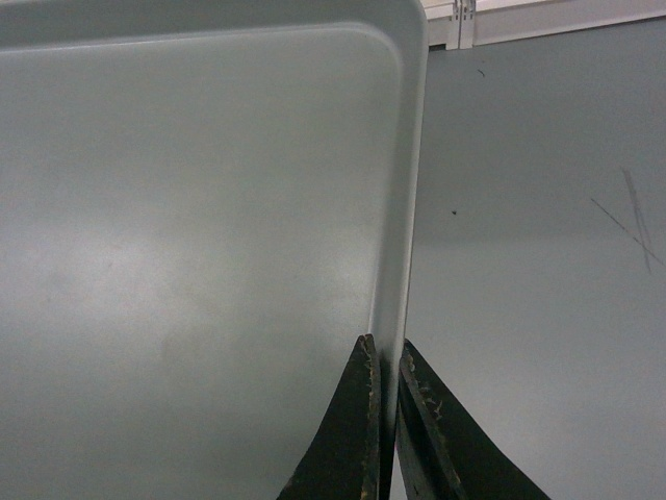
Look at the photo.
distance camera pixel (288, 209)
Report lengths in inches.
5.0 inches
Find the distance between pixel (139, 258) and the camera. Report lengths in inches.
5.0 inches
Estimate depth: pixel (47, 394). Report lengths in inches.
4.6 inches
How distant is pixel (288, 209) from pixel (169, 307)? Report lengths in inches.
1.8 inches
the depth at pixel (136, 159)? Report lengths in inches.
5.6 inches
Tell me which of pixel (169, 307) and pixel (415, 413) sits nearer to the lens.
pixel (415, 413)
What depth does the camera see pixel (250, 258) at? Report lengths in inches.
4.8 inches
